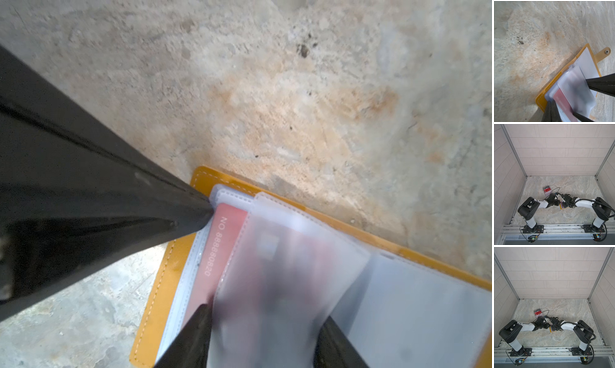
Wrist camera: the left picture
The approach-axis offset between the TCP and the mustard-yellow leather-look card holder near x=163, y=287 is 17 millimeters.
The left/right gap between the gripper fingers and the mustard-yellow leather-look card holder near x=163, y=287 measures 48 millimeters left.
